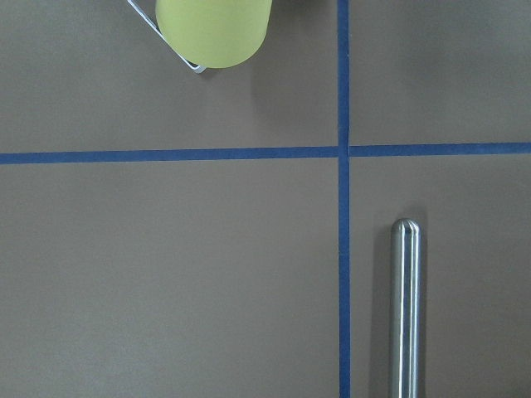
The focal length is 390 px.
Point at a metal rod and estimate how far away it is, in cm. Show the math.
Pixel: (406, 308)
Edges: (392, 307), (420, 308)
Span in pixels = √((420 − 392)² + (308 − 307)²) = 28 px
True span ≈ 2.5 cm
Distance from the camera = focal length × true span / span in pixels = 390 × 2.5 / 28 = 34.8 cm
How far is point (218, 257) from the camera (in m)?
0.35
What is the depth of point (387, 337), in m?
0.35
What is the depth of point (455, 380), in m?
0.35
